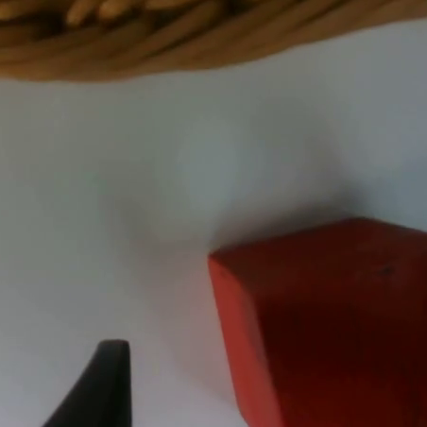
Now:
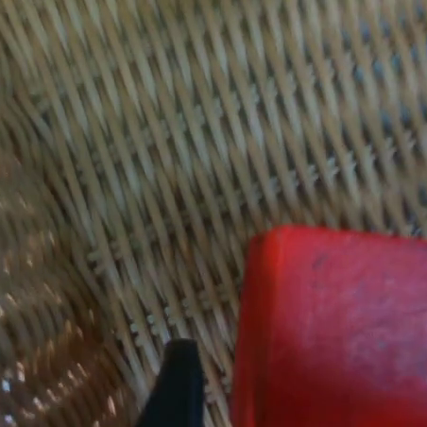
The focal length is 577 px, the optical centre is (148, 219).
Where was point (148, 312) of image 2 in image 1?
out of view
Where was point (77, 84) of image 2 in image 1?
out of view
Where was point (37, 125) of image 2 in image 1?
out of view
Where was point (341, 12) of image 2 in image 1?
out of view
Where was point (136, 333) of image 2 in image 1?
out of view
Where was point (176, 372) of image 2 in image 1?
on the gripper
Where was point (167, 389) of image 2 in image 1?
on the gripper
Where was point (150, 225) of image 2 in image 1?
out of view
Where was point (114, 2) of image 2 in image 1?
out of view
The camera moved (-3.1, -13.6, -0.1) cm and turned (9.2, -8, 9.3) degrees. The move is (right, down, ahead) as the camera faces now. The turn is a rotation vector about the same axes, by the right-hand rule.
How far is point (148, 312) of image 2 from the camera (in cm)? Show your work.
Same point in image 1: out of view, so can't triangulate
Depth by eye ≈ 16.3 cm
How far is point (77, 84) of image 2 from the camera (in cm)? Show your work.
Same point in image 1: out of view, so can't triangulate
Depth by eye ≈ 16.5 cm
